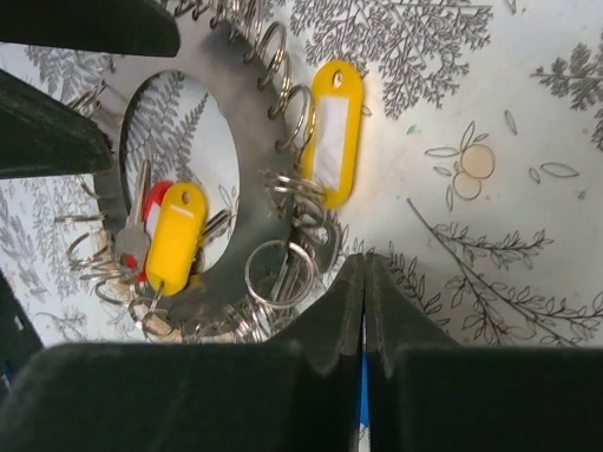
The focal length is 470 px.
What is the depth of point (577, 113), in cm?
11.6
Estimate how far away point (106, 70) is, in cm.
22.2
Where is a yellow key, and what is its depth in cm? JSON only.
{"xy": [183, 215], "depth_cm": 19.2}
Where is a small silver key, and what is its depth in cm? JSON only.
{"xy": [132, 241], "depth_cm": 21.3}
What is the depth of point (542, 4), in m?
0.118
